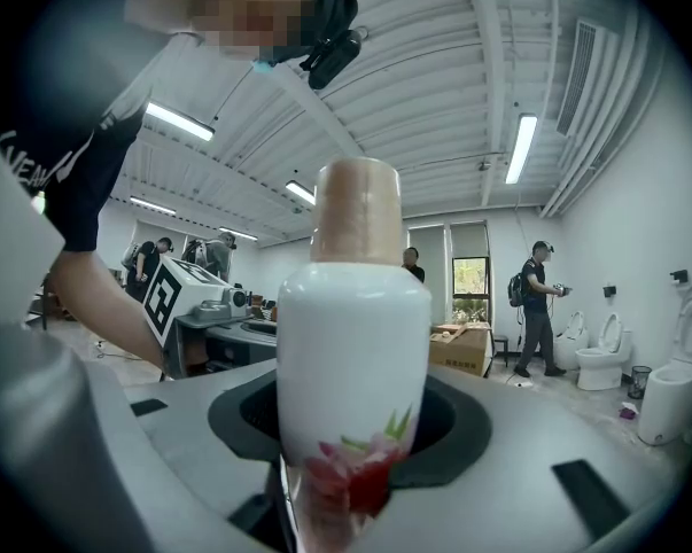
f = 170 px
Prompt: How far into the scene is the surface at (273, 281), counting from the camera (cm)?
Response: 532

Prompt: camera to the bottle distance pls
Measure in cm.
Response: 6

